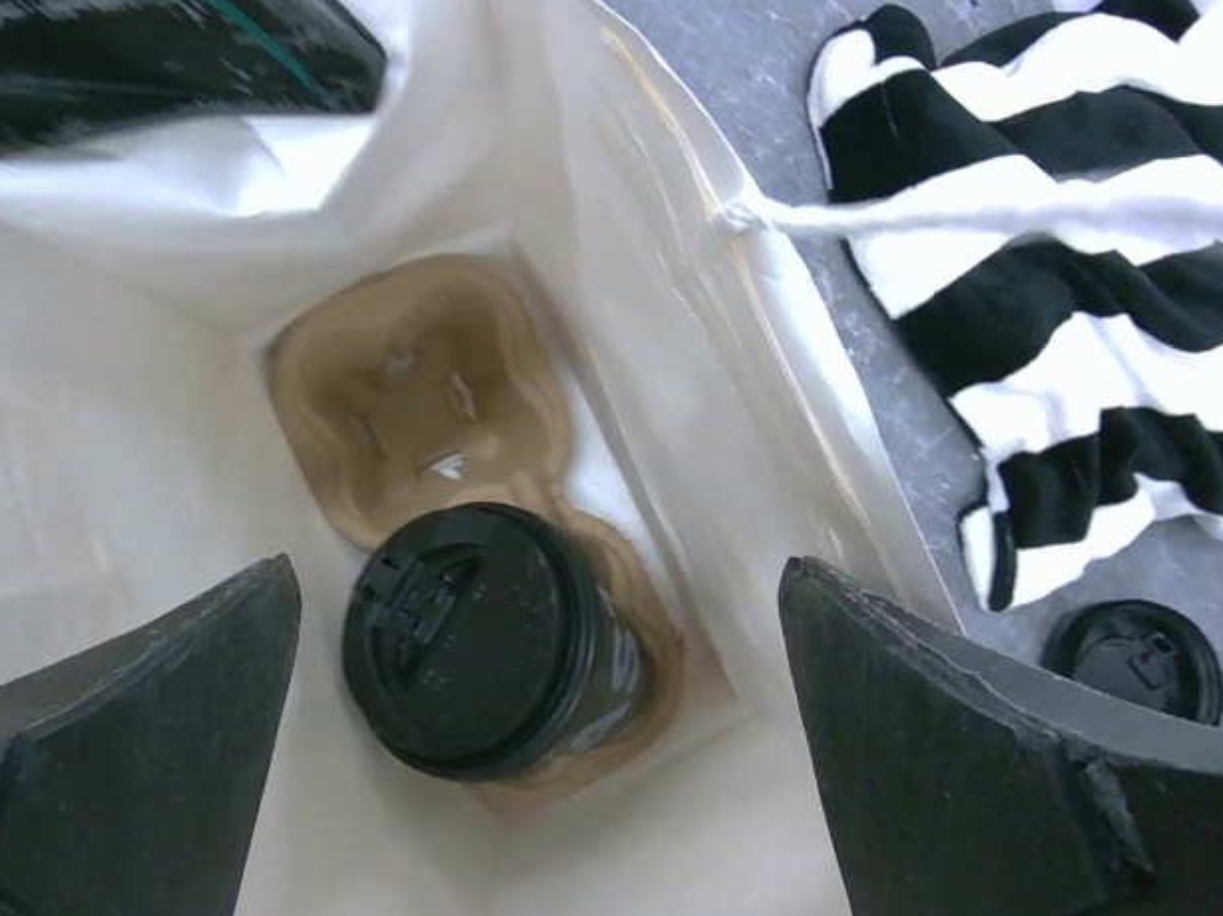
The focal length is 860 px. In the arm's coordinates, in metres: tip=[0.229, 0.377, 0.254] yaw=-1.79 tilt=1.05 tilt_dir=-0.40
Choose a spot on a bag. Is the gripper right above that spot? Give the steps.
Bag: at (74, 285)
Spot straight below the gripper: (415, 584)
Error right in the picture ≈ -0.127 m
Error up in the picture ≈ 0.121 m
Picture right, in the arm's axes = (cos(yaw), sin(yaw)) = (cos(-1.79), sin(-1.79)) = (-0.217, -0.976)
Picture up, in the arm's axes = (-sin(yaw), cos(yaw)) = (0.976, -0.217)
Move = error right × picture right + error up × picture up = -0.127 × (-0.217, -0.976) + 0.121 × (0.976, -0.217) = (0.146, 0.098) m
Goal = tip + move = (0.229, 0.377) + (0.146, 0.098) = (0.375, 0.475) m
Distance to move = √(0.146² + 0.098²) = 0.176 m
Lined up (within 0.02 m)? 0.176 ≥ 0.02, so no
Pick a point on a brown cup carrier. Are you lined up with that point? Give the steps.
Brown cup carrier: at (413, 381)
Spot straight below the gripper: (415, 584)
Error right in the picture ≈ 0.011 m
Error up in the picture ≈ 0.089 m
Picture right, in the arm's axes = (cos(yaw), sin(yaw)) = (cos(-1.79), sin(-1.79)) = (-0.217, -0.976)
Picture up, in the arm's axes = (-sin(yaw), cos(yaw)) = (0.976, -0.217)
Move = error right × picture right + error up × picture up = 0.011 × (-0.217, -0.976) + 0.089 × (0.976, -0.217) = (0.084, -0.030) m
Goal = tip + move = (0.229, 0.377) + (0.084, -0.030) = (0.313, 0.347) m
Distance to move = √(0.084² + (-0.030)²) = 0.089 m
Lined up (within 0.02 m)? 0.089 ≥ 0.02, so no
